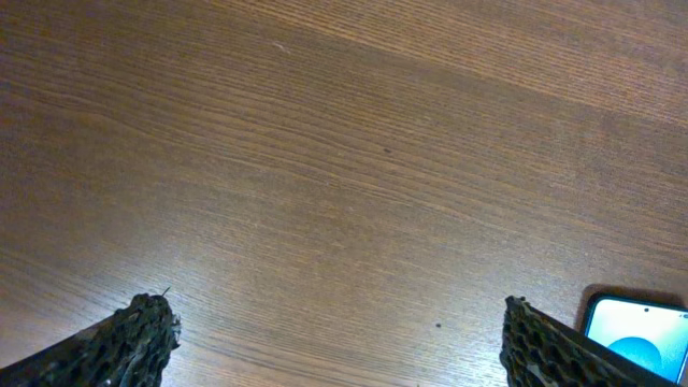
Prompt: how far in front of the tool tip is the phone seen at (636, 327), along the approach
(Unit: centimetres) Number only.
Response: 12.4

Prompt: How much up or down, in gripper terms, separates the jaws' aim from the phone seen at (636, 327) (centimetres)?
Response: 13.7 down

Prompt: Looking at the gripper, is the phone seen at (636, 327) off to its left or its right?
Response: right

